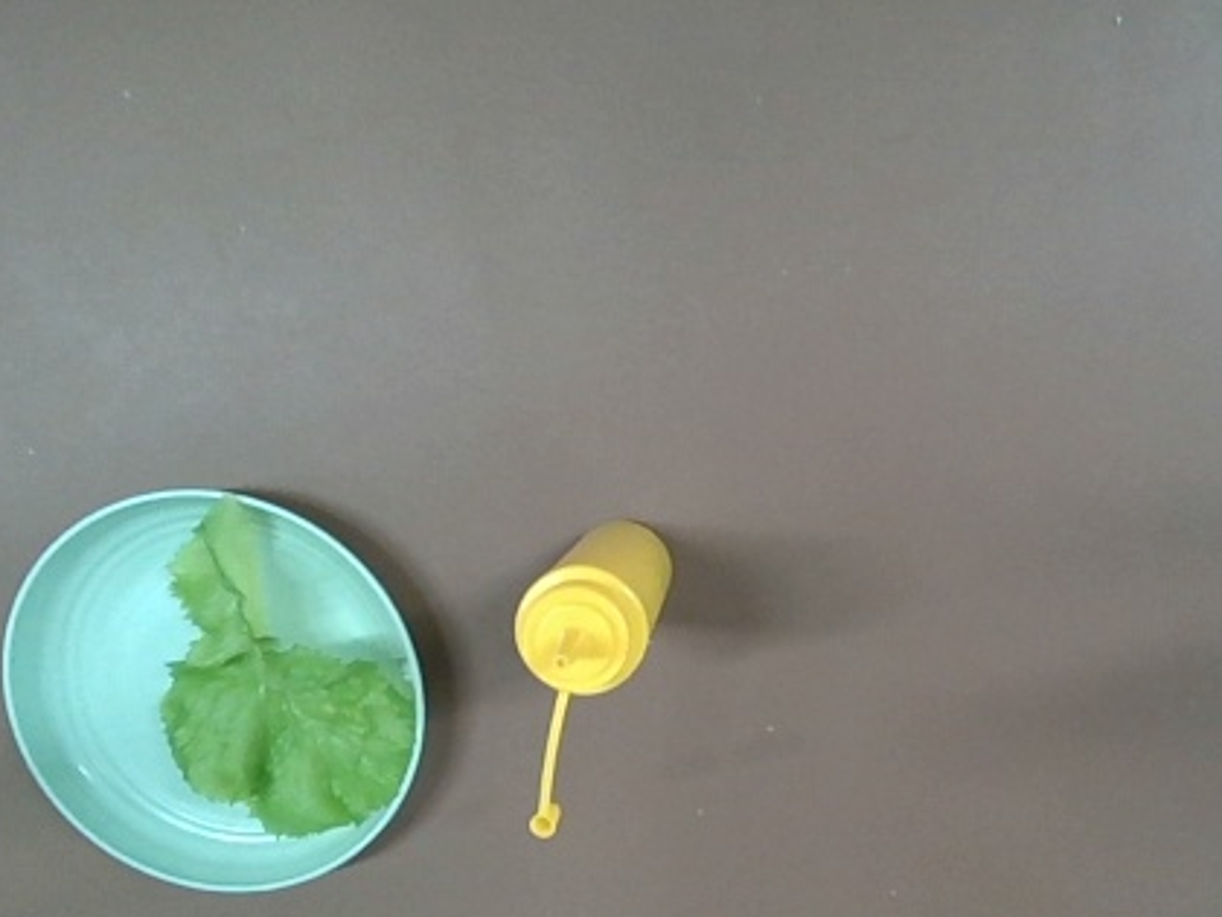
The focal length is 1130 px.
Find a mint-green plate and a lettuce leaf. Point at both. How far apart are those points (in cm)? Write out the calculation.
Mint-green plate: at (97, 636), depth ≈ 54.3 cm
Lettuce leaf: at (289, 732), depth ≈ 54.3 cm
Difference across the image ≈ 10.5 cm
Depth difference = 54.3 - 54.3 = 0.0 cm
Distance = √(difference across the image² + depth difference²) = √(10.5² + 0.0²) = 10.5 cm
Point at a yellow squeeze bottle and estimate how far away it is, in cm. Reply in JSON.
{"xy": [589, 615], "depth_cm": 39.6}
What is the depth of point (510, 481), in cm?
53.3
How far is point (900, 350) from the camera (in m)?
0.518
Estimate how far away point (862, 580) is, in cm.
54.3
